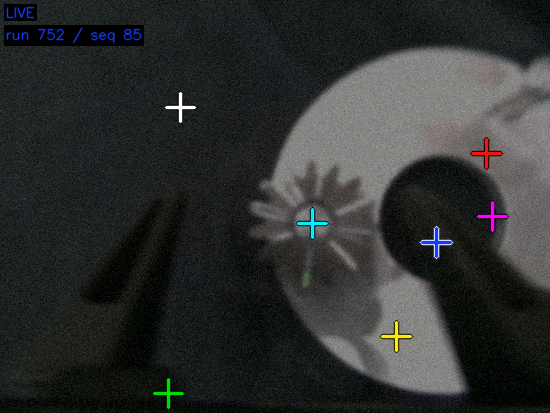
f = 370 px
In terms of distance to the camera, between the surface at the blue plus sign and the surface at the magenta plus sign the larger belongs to the surface at the magenta plus sign.
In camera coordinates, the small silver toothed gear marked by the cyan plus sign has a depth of 12.8 centimetres.
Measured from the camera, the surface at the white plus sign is 15.2 centimetres away.
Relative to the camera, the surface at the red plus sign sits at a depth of 14.3 centimetres.
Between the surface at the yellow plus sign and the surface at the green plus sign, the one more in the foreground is the surface at the green plus sign.
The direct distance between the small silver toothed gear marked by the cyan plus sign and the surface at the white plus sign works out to 7.4 centimetres.
